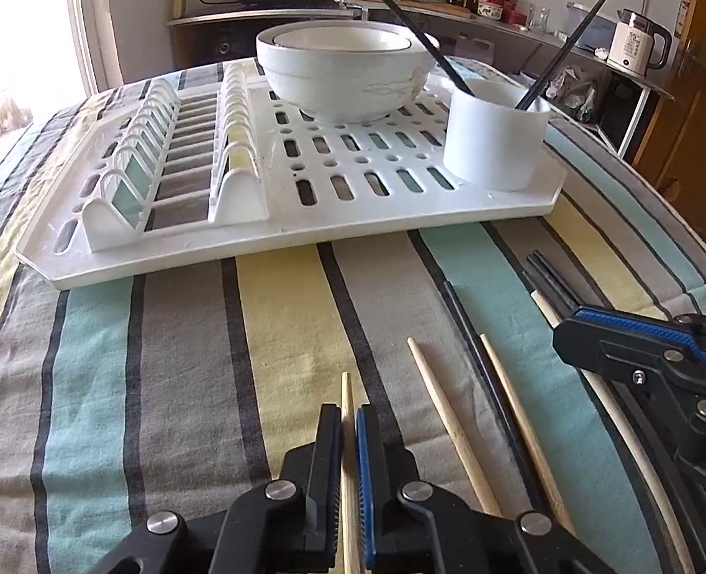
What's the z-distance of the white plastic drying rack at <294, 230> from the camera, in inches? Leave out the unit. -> 7.6
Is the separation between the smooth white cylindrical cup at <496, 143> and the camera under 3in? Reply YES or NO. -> NO.
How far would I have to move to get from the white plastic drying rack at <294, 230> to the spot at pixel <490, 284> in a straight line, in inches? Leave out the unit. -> 4.2
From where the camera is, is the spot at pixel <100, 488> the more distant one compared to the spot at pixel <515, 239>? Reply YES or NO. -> NO.
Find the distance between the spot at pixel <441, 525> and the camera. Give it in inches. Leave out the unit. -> 2.6
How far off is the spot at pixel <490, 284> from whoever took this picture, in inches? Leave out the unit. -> 7.8
